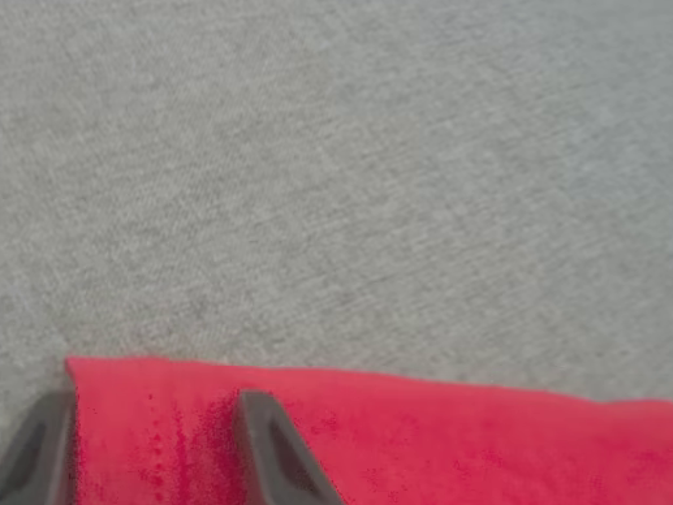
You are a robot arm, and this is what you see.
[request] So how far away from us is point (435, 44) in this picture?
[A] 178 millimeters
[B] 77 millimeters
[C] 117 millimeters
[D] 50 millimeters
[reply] [A]
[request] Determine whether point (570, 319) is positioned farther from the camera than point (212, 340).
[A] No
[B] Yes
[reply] [B]
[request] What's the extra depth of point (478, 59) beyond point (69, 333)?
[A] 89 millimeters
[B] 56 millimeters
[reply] [A]
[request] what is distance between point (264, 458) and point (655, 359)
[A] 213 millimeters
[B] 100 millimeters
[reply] [B]
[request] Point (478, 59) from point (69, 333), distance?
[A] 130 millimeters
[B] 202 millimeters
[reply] [A]
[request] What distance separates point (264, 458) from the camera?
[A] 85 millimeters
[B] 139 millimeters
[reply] [A]
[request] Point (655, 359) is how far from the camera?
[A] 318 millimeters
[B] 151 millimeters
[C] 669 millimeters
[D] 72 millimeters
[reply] [B]
